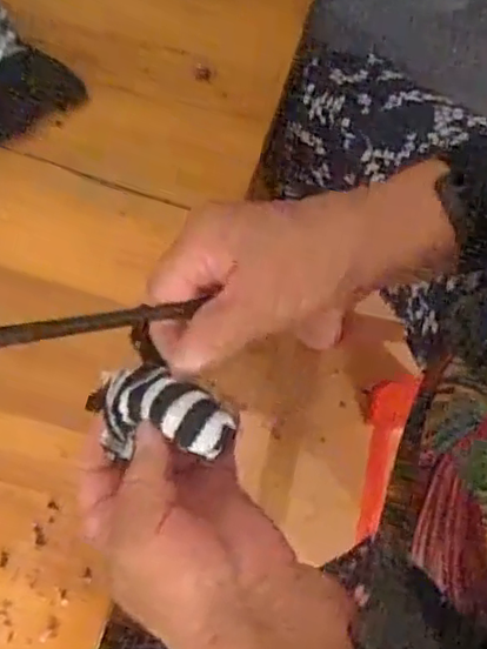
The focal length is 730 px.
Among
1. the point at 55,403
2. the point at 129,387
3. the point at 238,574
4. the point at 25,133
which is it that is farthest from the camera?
the point at 25,133

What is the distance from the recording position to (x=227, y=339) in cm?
32.3

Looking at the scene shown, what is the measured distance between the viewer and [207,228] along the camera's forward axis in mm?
319

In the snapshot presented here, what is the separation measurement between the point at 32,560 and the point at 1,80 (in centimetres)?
33.6

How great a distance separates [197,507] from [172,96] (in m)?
0.347

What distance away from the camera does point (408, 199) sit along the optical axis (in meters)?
0.308

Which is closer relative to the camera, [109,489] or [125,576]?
[125,576]

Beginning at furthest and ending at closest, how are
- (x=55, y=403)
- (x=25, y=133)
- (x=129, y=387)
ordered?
1. (x=25, y=133)
2. (x=55, y=403)
3. (x=129, y=387)

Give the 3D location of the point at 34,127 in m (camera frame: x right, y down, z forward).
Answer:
(-0.155, -0.147, 0.544)

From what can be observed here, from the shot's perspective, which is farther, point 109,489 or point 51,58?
point 51,58

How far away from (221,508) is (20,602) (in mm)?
213

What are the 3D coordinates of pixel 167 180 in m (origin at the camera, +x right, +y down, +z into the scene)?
(-0.055, -0.106, 0.533)

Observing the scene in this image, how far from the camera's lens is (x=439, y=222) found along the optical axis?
0.306 meters

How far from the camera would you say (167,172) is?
535 mm

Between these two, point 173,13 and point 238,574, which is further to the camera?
point 173,13

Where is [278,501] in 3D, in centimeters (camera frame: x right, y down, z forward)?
(4.5, 22.6, 95.6)

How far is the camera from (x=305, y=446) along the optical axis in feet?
3.146

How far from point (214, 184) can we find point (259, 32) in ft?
0.436

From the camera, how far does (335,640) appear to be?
28.6 centimetres

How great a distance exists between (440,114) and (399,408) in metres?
0.390

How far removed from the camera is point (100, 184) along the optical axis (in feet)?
1.756

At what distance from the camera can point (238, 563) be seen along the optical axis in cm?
29.9

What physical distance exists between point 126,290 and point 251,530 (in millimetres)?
238
